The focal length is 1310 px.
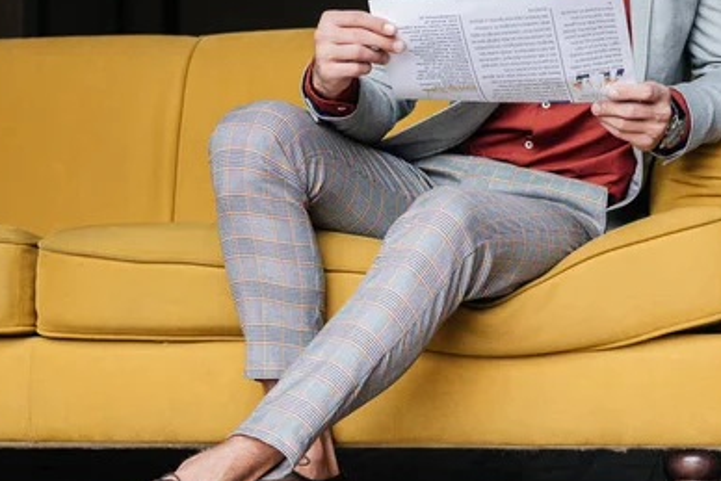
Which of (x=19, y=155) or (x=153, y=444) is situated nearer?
(x=153, y=444)

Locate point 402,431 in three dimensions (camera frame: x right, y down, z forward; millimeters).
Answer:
(54, 249, 1691)

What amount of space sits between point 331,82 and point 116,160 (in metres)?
0.99

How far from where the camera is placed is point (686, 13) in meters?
1.80

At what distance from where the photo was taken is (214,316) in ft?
5.75

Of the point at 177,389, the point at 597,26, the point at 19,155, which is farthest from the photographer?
the point at 19,155

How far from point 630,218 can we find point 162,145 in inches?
38.0

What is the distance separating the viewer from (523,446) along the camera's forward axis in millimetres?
1653

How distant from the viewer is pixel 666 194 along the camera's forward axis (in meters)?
1.83

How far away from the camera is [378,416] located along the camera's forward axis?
5.57 ft

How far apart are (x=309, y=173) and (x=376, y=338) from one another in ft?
0.97

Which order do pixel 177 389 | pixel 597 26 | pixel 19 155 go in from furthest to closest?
pixel 19 155 > pixel 177 389 > pixel 597 26

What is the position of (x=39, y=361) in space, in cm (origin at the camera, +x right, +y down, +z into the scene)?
(-44, 17, 183)

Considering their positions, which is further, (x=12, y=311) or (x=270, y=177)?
(x=12, y=311)

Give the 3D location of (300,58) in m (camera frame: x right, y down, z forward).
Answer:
(-0.11, -0.34, 2.48)

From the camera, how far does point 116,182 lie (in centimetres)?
247

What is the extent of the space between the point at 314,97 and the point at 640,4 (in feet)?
1.56

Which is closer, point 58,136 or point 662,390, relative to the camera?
point 662,390

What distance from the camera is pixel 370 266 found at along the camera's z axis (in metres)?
1.55

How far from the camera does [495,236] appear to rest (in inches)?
59.6

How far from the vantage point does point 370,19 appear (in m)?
1.52

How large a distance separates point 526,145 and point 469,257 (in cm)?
39

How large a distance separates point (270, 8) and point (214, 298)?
13.8 feet
